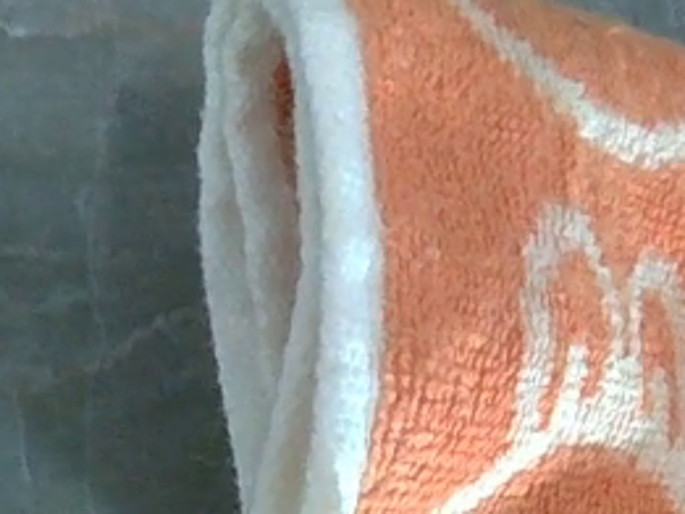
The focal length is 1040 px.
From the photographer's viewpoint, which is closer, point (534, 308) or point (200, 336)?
point (534, 308)

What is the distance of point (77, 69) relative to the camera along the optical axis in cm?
15.1

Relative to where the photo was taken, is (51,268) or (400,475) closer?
(400,475)

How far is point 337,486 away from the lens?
82mm

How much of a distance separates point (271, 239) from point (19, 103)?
0.065 meters

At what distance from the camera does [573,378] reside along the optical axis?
0.103 metres

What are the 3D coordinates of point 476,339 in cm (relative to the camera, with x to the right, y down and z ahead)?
(1.2, 0.8, 9.4)

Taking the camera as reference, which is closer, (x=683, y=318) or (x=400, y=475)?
(x=400, y=475)

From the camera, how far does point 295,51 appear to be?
92mm

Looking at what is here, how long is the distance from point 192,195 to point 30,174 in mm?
24

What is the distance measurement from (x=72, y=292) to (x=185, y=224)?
0.020m

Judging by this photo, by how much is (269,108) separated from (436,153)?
18 mm

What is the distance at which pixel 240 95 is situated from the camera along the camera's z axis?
104 mm

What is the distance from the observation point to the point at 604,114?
0.113 metres

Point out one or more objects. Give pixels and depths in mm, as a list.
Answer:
- towel (649,462): 109 mm

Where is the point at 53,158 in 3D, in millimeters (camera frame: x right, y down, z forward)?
(-42, -14, 150)

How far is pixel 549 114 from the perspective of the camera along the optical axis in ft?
0.353

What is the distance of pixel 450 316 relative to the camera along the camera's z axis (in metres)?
0.092
